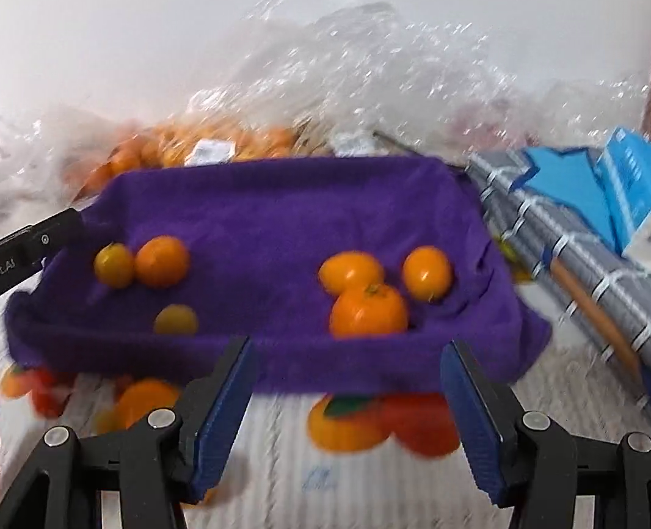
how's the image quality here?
it's evenly lit but a bit soft, with fine details looking smudged.
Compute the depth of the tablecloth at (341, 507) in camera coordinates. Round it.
16 cm
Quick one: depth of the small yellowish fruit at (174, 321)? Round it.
22 cm
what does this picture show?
a robot gripper in front of a purple cloth-lined tray holding some orange and yellowish citrus fruits, on a fruit-print tablecloth.
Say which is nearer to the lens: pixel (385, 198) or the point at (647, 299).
the point at (647, 299)
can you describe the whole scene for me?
a purple fabric-covered tray with several citrus fruits sits on a pale tablecloth printed with fruit. behind it are clear plastic bags, one with more orange fruit inside, and on the right there's a grey patterned item with blue pieces by it. black gripper fingers with blue pads reach in from the bottom, and another black arm part pokes in from the left.
